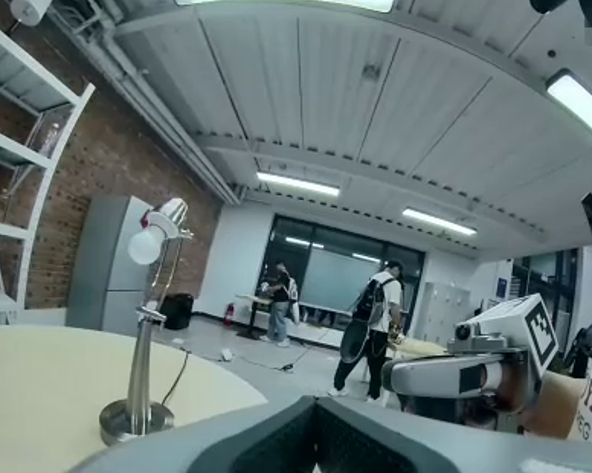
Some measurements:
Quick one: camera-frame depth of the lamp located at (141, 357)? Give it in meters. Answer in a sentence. Its depth is about 0.32m.
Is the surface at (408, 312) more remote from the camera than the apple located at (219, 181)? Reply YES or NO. The camera can't see the apple from here.
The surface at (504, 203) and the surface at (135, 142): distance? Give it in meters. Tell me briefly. Roughly 4.57m.
